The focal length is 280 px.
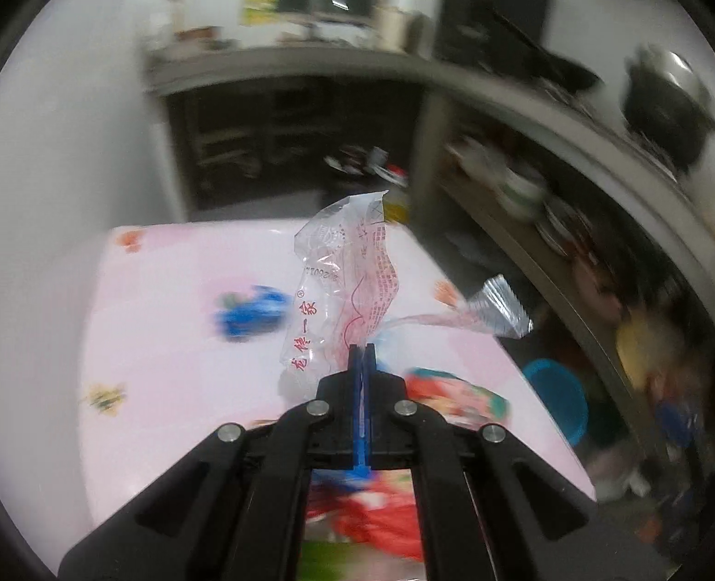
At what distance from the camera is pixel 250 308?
0.31m

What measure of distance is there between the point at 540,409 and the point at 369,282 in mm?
292

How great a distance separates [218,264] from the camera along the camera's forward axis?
0.36m

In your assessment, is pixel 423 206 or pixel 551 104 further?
pixel 423 206

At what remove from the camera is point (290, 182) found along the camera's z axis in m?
1.40

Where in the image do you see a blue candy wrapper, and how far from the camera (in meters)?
(251, 313), 0.302 meters

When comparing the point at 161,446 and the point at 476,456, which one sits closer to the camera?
the point at 476,456

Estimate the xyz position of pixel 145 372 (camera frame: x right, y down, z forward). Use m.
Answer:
(-0.238, 0.094, 0.241)

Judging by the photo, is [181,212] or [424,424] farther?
[181,212]

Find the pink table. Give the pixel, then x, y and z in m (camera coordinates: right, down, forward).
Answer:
[177, 350], at (-0.205, 0.069, 0.269)

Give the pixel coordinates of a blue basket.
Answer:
(556,405)

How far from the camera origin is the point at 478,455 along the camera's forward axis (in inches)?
2.50

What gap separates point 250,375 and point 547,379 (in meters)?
0.77

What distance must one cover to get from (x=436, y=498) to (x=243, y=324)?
0.29 m

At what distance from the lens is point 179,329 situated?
0.29 metres

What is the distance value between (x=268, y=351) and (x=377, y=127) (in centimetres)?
131.1

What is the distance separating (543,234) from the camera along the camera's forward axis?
716mm

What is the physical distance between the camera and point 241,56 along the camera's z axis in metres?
0.63

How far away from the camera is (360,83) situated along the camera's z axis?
1.04 meters

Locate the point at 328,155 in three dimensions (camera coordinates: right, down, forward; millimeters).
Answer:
(-130, -591, 1135)
